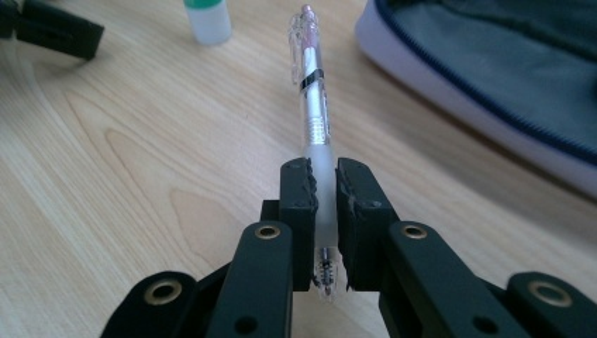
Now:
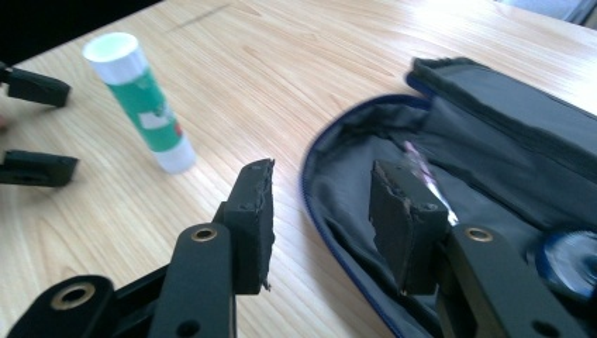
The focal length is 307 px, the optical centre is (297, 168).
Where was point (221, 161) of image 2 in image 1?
[261, 33]
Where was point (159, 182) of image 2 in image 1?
[196, 53]
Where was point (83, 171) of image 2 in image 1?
[107, 48]
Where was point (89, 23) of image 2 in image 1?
out of view
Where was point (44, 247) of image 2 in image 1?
[77, 113]
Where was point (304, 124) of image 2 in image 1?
[343, 1]
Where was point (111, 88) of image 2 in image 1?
out of view
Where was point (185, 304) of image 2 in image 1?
on the gripper
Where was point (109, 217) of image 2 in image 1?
[146, 85]
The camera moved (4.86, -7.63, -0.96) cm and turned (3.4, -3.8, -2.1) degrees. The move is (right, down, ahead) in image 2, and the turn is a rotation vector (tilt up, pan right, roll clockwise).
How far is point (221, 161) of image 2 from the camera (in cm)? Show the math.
In image 1: (261, 33)
Lens distortion: small
Without the rotation = (261, 33) rotated by (-3.4, 3.8, 2.1) degrees = (287, 54)
Parallax in y = 54 - 161 = -107 px
Pixels from centre = 54 - 168 = -114 px
Depth = (focal length * move down - pixels from centre * move ahead) / parallax = (307 * (-7.63) - (-114) * (-0.96)) / (-107) = (-2342.41 - 109.44) / (-107) = -2451.85 / (-107) = 22.9 cm
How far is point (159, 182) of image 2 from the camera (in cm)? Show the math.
In image 1: (196, 53)
Lens distortion: small
Without the rotation = (196, 53) rotated by (-3.4, 3.8, 2.1) degrees = (224, 72)
Parallax in y = 72 - 182 = -110 px
Pixels from centre = 72 - 168 = -96 px
Depth = (focal length * move down - pixels from centre * move ahead) / parallax = (307 * (-7.63) - (-96) * (-0.96)) / (-110) = (-2342.41 - 92.16) / (-110) = -2434.57 / (-110) = 22.1 cm
